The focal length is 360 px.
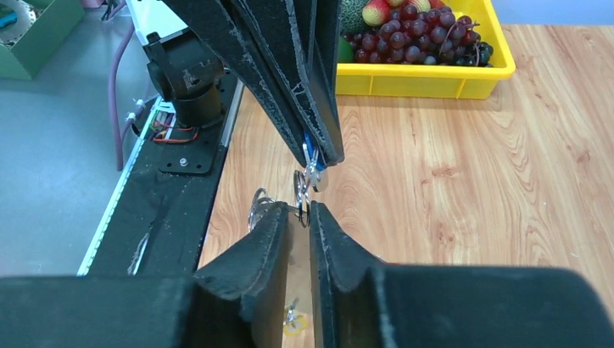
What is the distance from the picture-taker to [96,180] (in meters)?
0.467

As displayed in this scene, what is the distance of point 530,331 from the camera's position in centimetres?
3.1

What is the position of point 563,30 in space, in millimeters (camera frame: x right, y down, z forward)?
(436, -244, 617)

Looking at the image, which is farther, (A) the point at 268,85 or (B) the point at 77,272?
(B) the point at 77,272

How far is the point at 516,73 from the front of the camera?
56.0cm

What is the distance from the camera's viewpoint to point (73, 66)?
1.968 ft

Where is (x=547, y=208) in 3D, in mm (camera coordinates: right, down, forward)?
(282, 40, 429)

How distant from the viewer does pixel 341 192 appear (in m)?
0.451

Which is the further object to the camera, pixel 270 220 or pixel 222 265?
pixel 270 220

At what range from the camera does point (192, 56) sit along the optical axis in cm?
40.1

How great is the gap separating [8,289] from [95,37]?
2.467 feet

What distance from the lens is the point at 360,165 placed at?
47.3cm

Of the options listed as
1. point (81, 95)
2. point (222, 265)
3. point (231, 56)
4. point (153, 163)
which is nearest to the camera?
point (222, 265)

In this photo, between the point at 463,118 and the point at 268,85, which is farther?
the point at 463,118

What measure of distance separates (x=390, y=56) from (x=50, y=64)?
1.852 feet

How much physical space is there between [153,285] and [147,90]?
1.952 ft

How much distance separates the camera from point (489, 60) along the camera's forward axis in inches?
20.53

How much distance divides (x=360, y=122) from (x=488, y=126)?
176 mm

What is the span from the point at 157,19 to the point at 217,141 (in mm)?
169

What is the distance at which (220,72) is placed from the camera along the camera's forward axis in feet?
1.420

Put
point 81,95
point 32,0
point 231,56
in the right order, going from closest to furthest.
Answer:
point 231,56
point 81,95
point 32,0

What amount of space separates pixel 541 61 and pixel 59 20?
0.816 meters

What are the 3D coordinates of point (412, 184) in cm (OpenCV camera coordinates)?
(13.1, 1.3, 45.4)
